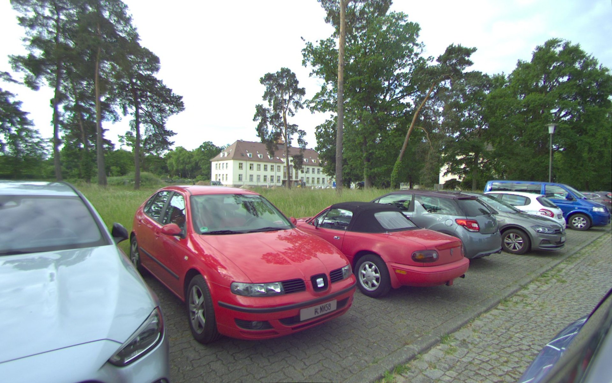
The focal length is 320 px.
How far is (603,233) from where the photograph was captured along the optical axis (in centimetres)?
1183

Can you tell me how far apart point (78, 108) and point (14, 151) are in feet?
182

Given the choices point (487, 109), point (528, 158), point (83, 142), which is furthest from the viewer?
point (528, 158)

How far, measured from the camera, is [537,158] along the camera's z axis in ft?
172

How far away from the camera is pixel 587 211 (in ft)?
43.5

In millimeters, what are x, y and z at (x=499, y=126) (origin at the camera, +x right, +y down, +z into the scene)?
(31322, -9322, 50290)

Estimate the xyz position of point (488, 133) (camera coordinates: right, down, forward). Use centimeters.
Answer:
(3266, -918, 5545)

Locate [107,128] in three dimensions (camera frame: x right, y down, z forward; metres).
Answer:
(-27.82, -8.12, 45.28)

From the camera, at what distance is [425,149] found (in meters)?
43.4

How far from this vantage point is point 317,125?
75.1 metres

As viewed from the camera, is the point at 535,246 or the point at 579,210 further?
the point at 579,210

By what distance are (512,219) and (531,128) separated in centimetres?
5840

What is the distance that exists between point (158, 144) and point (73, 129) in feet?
46.6

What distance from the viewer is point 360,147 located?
50605mm

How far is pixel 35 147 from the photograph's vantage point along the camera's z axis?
78.7 m

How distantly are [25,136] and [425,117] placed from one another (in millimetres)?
91251

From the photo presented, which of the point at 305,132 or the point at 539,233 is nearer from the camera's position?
the point at 539,233

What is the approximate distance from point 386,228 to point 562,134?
59794 millimetres

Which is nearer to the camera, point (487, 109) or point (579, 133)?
point (487, 109)

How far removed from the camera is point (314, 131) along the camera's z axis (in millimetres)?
76526

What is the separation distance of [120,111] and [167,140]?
23.1 feet

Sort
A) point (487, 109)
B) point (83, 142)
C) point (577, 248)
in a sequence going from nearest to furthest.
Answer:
1. point (577, 248)
2. point (83, 142)
3. point (487, 109)

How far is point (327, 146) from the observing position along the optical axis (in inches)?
2925
